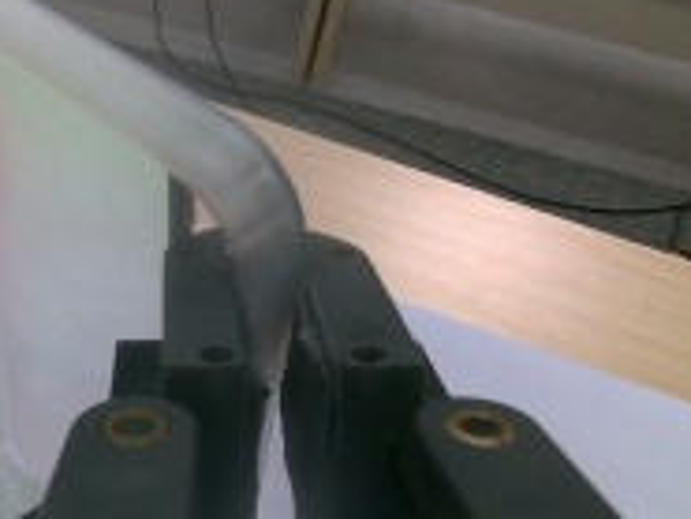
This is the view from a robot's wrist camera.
distance from camera to the spot at pixel (233,9)?
a) 2.27 m b) 0.96 m c) 1.47 m
Answer: c
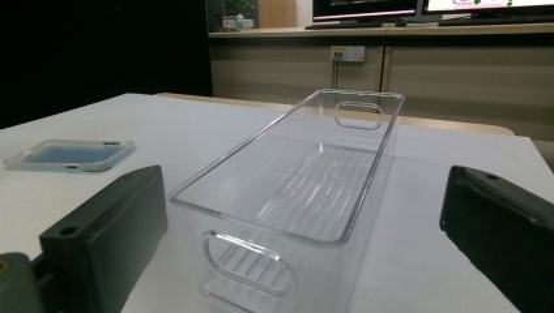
distance from camera to the bin seen at (307,189)?
a) 0.20 m b) 0.10 m c) 0.14 m d) 0.29 m
Answer: d
